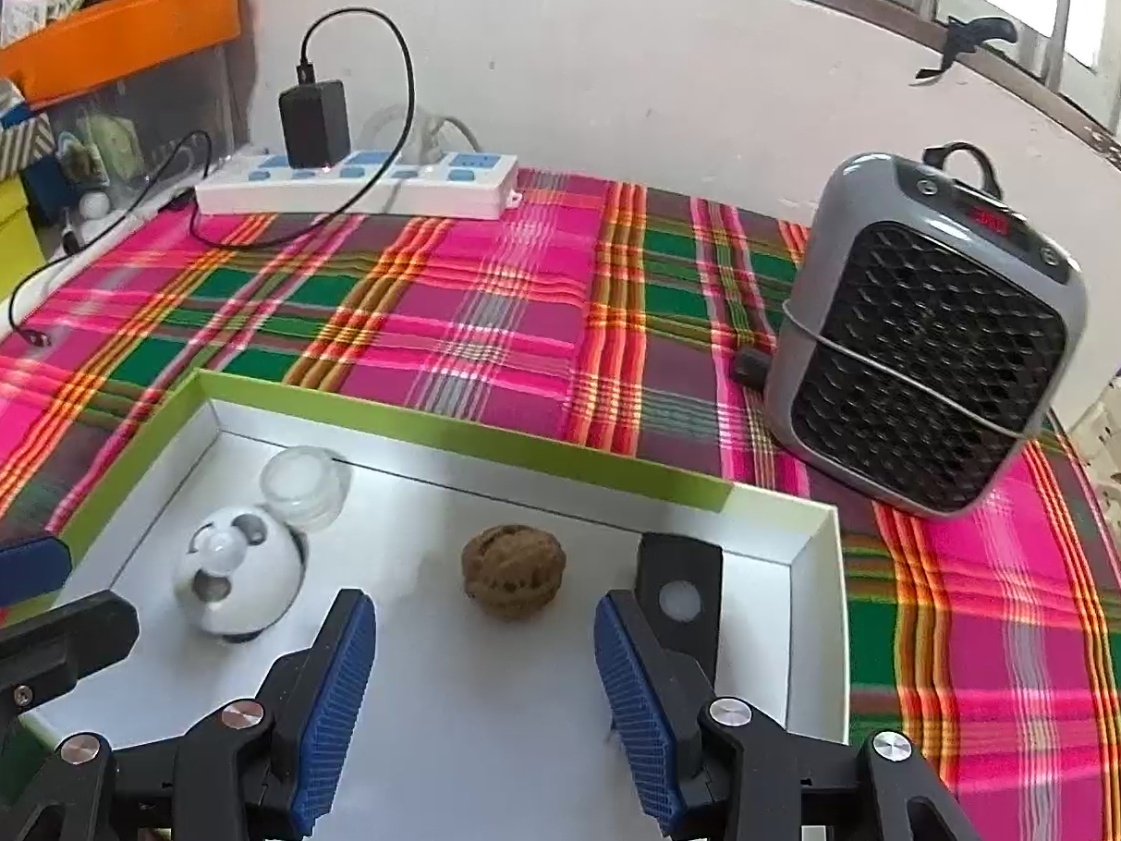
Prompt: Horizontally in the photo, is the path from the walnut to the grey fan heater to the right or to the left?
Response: Right.

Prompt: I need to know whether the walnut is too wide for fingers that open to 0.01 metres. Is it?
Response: Yes.

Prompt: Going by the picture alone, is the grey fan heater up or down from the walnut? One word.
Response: Up.

